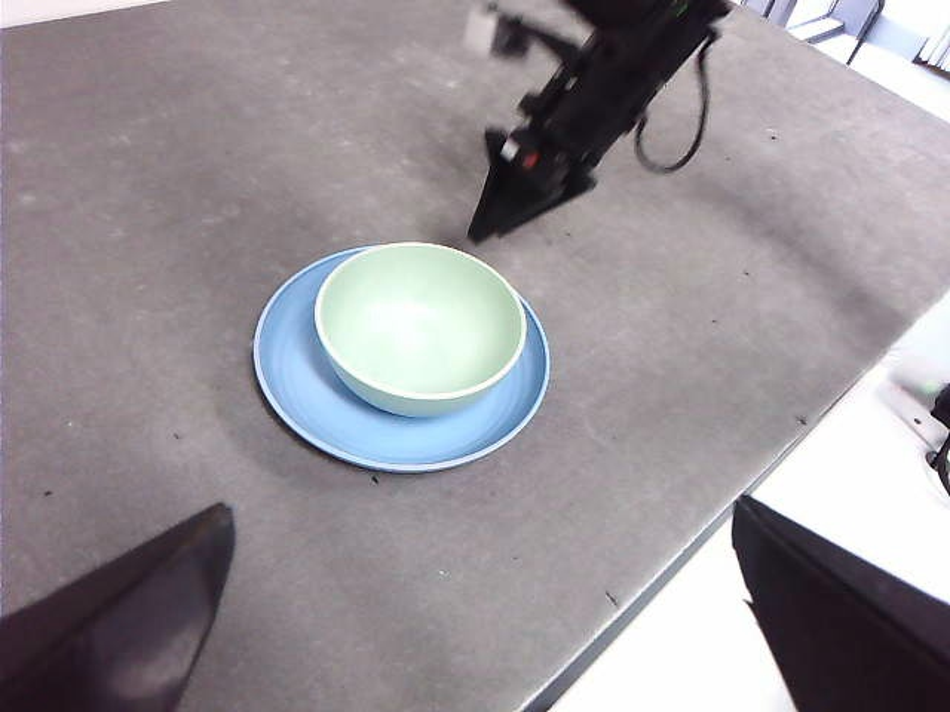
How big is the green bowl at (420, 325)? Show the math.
True size ≈ 13.5 cm
Edge pixels: (334, 368), (507, 282)
Size in pixels = √((507 - 334)² + (368 - 282)²) = 193 px
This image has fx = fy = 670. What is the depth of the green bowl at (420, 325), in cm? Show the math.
Distance from the camera = focal length · true size / size in pixels = 670 · 13.5 / 193 = 46.9 cm
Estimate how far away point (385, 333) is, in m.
0.48
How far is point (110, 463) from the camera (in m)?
0.40
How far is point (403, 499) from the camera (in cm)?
41.5
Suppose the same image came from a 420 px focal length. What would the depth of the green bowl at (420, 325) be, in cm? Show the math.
Distance from the camera = focal length · true size / size in pixels = 420 · 13.5 / 193 = 29.4 cm
